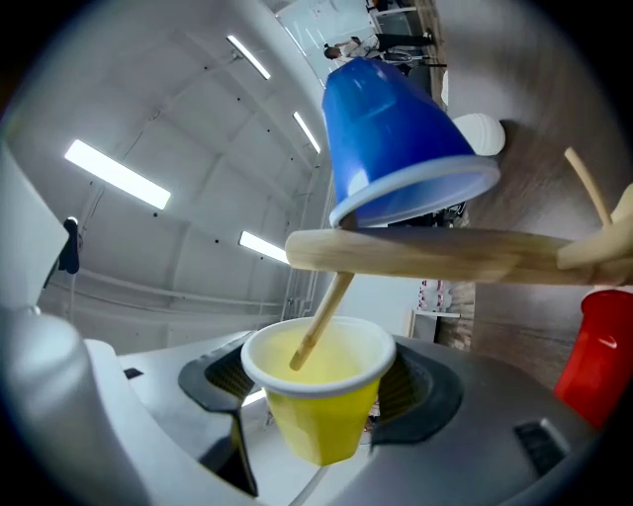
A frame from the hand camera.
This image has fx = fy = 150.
Relative to the camera, is the spot at [199, 299] farther off than the spot at [280, 200]? Answer yes or no.
No

Relative to the camera, is the spot at [210, 269] farther off than the spot at [178, 252]? Answer yes or no.
Yes

Relative to the camera, is the spot at [225, 159] farther off than the spot at [275, 149]? Answer yes or no.
No

Camera distance of the spot at [444, 300]?
It's roughly 1.99 m from the lens.

Report the point-to-point distance between the spot at [210, 269] and the spot at [199, 299].
approx 0.51 m

Please estimate how far the spot at [444, 300] lies from the spot at [280, 200].
The distance is about 3.96 m.

